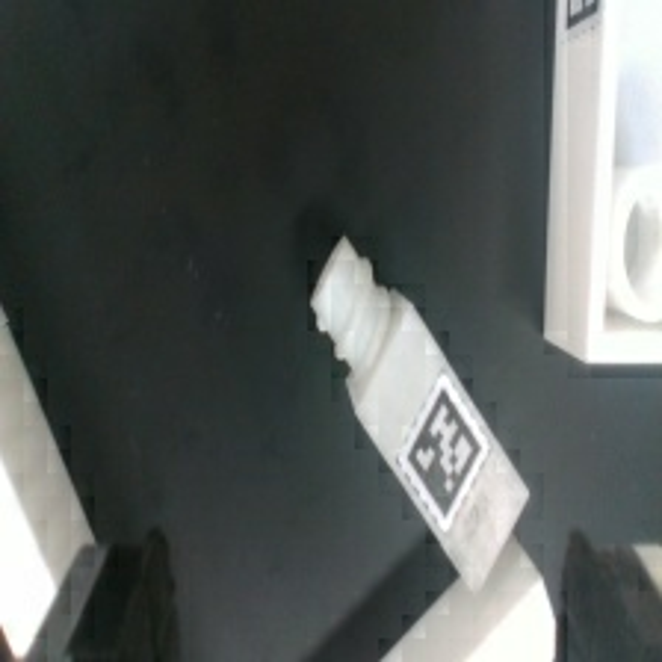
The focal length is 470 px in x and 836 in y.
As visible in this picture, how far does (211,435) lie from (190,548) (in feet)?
0.092

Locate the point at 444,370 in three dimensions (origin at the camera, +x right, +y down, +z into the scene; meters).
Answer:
(0.039, 0.009, 0.169)

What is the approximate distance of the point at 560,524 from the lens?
211 mm

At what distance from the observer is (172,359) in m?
0.187

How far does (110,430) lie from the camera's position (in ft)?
0.612

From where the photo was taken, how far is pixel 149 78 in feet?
0.583

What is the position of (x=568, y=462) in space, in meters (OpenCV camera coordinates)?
(0.104, 0.034, 0.209)

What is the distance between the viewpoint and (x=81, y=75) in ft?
0.574

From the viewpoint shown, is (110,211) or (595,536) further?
(595,536)

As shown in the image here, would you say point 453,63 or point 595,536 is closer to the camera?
point 453,63

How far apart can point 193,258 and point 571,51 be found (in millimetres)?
155

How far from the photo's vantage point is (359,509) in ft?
0.657

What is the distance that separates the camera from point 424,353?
16.7cm

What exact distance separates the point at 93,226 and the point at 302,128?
0.083 meters

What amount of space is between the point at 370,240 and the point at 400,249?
13 millimetres

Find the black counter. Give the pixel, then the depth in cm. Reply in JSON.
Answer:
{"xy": [178, 237], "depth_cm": 18.4}

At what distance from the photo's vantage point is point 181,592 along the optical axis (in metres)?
0.195

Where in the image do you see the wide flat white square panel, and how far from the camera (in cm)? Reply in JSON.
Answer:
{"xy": [613, 208], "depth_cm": 17.4}
